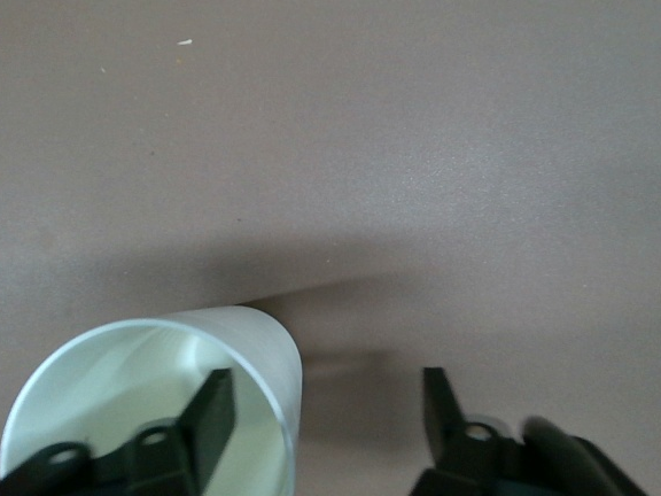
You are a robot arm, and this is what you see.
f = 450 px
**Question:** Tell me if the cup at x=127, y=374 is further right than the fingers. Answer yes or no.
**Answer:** No

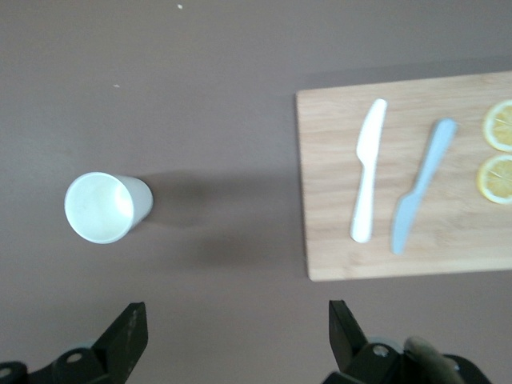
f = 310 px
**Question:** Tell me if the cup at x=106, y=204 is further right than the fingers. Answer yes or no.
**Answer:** No

